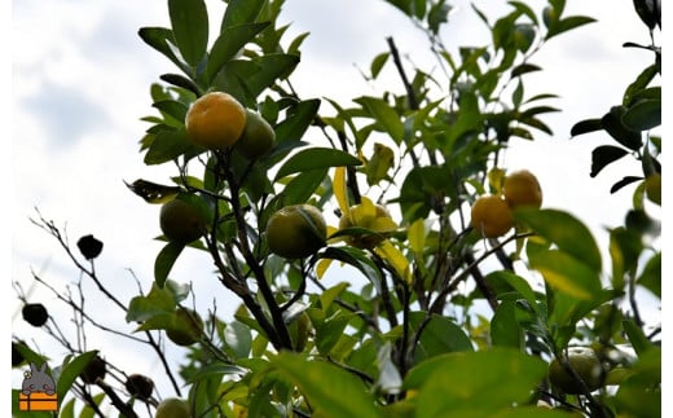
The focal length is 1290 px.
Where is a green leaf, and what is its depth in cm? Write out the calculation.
Location: (563, 233)
Edge pixels: (518, 209), (601, 262)
Apparent size = √((601 - 518)² + (262 - 209)²) = 98 px
Physical size ≈ 6.2 cm
Depth = focal length × physical size / apparent size = 1290 × 6.2 / 98 = 81.6 cm
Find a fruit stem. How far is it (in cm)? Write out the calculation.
Location: (253, 262)
Edge pixels: (219, 153), (284, 347)
Apparent size = √((284 - 219)² + (347 - 153)²) = 205 px
Physical size ≈ 18.6 cm
Depth = focal length × physical size / apparent size = 1290 × 18.6 / 205 = 117.0 cm
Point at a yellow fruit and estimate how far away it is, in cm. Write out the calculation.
Location: (297, 231)
Edge pixels: (267, 241), (324, 221)
Apparent size = √((324 - 267)² + (241 - 221)²) = 60 px
Physical size ≈ 5.5 cm
Depth = focal length × physical size / apparent size = 1290 × 5.5 / 60 = 118.2 cm
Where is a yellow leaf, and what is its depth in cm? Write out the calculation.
Location: (341, 189)
Edge pixels: (338, 167), (343, 212)
Apparent size = √((343 - 338)² + (212 - 167)²) = 45 px
Physical size ≈ 4.5 cm
Depth = focal length × physical size / apparent size = 1290 × 4.5 / 45 = 129.0 cm
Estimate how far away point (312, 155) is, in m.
1.262
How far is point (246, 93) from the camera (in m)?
1.238
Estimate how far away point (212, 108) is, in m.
1.128
